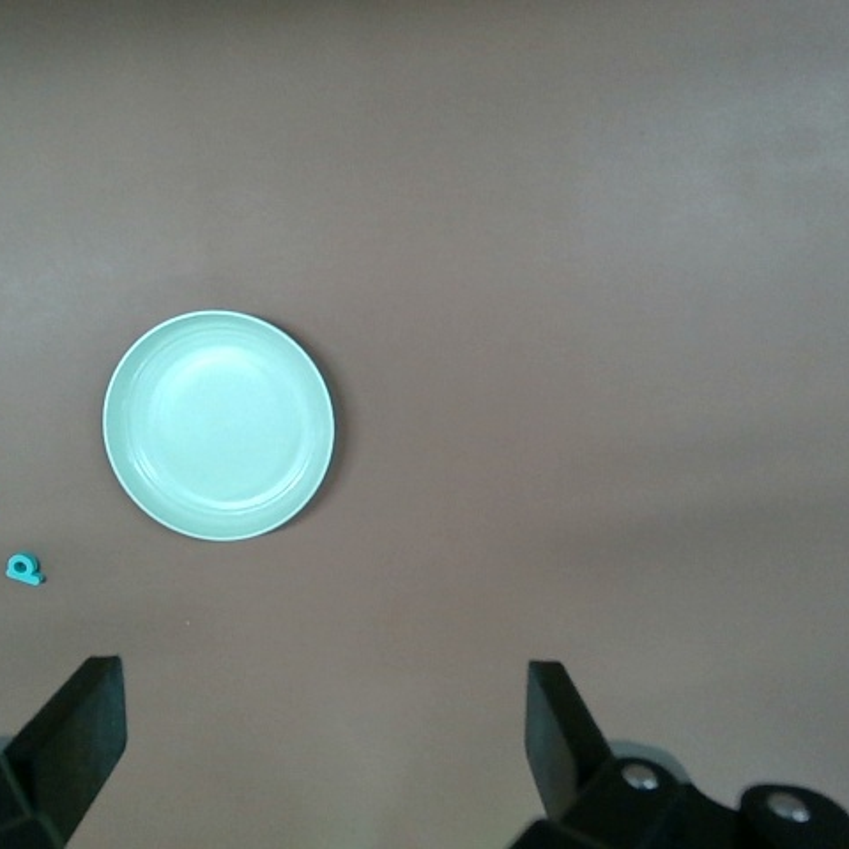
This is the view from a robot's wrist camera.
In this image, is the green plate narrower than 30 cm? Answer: Yes.
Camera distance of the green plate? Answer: 60.2 cm.
